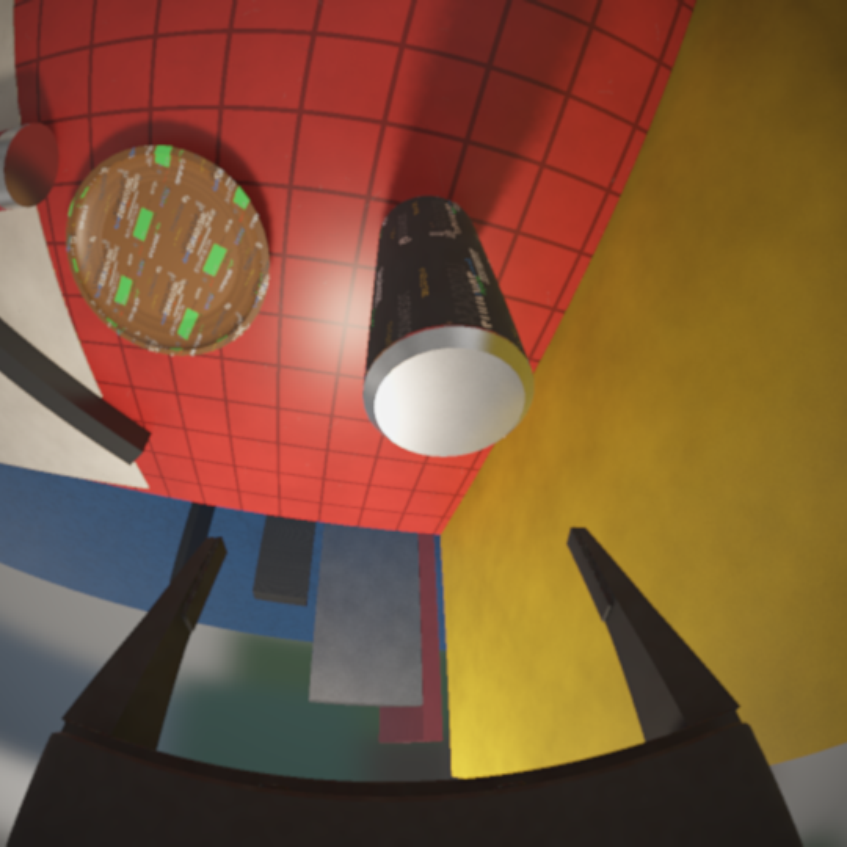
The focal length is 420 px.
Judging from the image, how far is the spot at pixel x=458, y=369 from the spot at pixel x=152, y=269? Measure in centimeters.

21.4

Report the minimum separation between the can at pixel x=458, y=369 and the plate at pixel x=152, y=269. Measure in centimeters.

5.9

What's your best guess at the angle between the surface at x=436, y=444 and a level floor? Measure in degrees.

0

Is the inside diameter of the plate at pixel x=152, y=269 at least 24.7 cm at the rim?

no

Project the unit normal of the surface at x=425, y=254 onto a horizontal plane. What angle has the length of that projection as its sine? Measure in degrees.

90

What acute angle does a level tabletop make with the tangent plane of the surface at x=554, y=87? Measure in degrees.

0

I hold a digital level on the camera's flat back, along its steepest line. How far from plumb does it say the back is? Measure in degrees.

43

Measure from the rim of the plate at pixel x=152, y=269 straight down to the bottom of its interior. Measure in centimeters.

1.0

